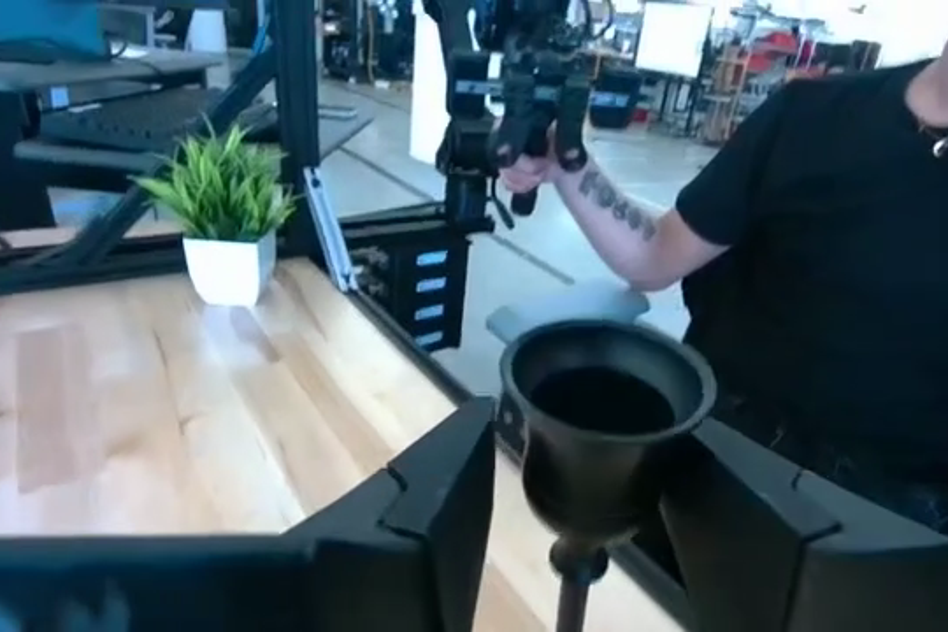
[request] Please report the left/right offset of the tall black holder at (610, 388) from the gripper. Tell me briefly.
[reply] Close to 6 millimeters to the right.
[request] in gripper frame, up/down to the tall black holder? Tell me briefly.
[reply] Looks like 6 millimeters up.
